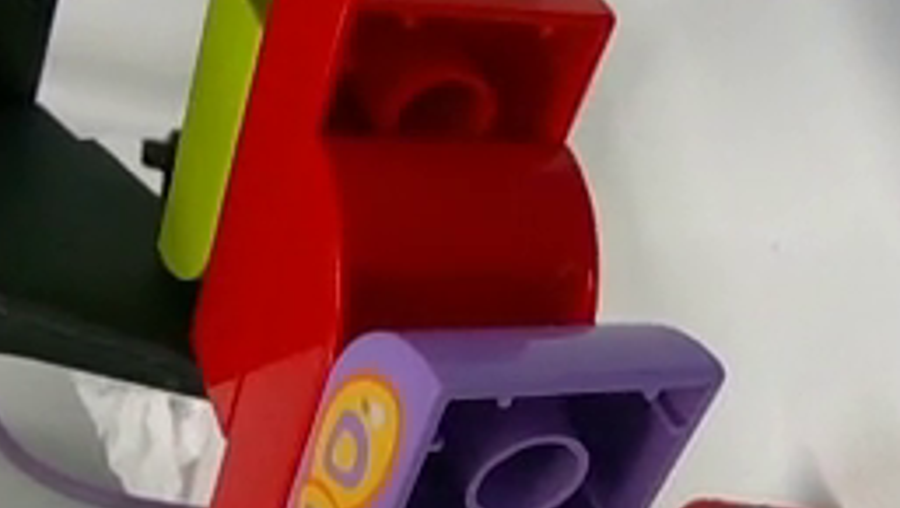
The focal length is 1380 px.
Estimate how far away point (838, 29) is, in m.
0.422
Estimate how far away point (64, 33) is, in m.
0.930
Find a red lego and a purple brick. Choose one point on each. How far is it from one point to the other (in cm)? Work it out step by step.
Red lego: at (407, 194), depth ≈ 14.5 cm
Purple brick: at (488, 467), depth ≈ 13.3 cm
Gap across the image ≈ 2.9 cm
Depth gap = 14.5 - 13.3 = 1.2 cm
Straight-line distance = sqrt(gap across the image^2 + depth gap^2) = sqrt(2.9^2 + 1.2^2) = 3.1 cm
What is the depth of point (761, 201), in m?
0.449
